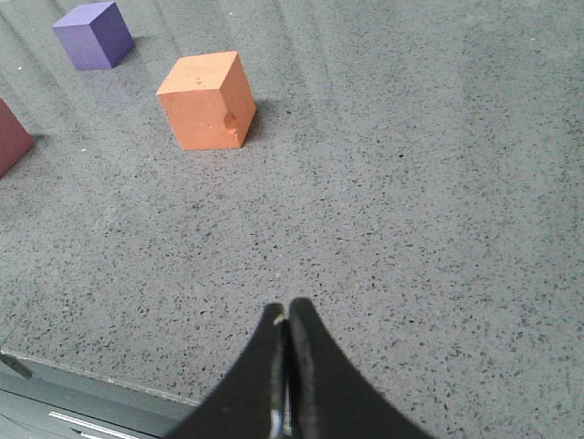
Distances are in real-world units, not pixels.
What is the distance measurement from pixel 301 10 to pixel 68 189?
35.8 centimetres

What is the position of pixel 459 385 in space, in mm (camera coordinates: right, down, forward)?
(85, 84, 239)

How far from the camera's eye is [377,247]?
30.8cm

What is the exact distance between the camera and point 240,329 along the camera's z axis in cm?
28.8

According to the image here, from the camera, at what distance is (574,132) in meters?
0.341

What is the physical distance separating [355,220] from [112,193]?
222 mm

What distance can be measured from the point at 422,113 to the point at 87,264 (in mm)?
297

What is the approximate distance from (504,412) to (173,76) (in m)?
0.347

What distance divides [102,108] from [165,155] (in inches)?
5.66

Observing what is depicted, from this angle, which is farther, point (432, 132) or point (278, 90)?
point (278, 90)

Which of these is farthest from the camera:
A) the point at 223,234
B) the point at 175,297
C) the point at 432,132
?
the point at 432,132

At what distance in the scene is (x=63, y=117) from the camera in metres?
0.524

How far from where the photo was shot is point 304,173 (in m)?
0.374

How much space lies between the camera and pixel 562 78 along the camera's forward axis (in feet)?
1.264

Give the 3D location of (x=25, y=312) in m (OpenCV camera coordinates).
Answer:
(-0.192, 0.067, 0.336)

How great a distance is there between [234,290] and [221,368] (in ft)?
0.174

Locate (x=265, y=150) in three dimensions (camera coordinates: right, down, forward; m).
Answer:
(-0.024, -0.060, 0.406)

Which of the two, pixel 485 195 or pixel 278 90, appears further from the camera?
pixel 278 90

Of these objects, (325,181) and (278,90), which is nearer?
(325,181)

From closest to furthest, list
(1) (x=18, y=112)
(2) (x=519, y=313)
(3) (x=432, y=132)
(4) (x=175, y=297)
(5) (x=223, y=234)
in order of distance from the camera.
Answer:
(2) (x=519, y=313) → (4) (x=175, y=297) → (5) (x=223, y=234) → (3) (x=432, y=132) → (1) (x=18, y=112)

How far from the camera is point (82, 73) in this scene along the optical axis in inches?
23.40

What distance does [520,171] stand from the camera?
32.7cm

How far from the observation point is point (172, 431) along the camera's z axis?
65mm
